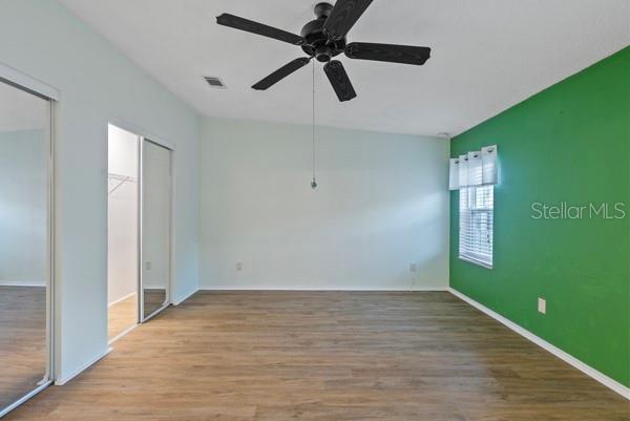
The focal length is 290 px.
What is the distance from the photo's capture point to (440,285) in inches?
184

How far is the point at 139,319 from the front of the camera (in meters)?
3.22

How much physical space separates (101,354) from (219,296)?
1.79 meters

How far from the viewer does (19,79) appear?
1817mm

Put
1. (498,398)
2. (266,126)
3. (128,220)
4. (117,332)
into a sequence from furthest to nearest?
(266,126) > (128,220) > (117,332) > (498,398)

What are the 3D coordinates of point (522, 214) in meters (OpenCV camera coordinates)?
(2.19, 0.04, 3.09)

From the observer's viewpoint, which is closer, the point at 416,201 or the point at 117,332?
the point at 117,332

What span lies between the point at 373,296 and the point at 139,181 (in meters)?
3.40

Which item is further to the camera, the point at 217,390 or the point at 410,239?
the point at 410,239

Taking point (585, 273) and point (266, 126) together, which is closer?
point (585, 273)

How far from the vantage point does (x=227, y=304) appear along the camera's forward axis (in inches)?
153

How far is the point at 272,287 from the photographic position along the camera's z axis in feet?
15.1

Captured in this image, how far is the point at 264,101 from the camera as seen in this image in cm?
368

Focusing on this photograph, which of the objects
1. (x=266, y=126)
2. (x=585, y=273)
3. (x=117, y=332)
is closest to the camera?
(x=585, y=273)

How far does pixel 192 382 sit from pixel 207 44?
8.79ft

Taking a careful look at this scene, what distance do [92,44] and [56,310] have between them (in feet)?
6.80

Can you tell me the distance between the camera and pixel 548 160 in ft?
9.05

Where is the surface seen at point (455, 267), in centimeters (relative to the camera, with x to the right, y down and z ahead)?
(217, 88, 453)

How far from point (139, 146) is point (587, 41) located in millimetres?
4000

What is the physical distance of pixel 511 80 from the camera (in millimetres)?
2643

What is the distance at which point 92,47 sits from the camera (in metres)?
2.37

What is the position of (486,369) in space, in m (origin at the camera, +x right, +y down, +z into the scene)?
(1.41, 1.30, 2.40)

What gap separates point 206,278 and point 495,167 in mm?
4287
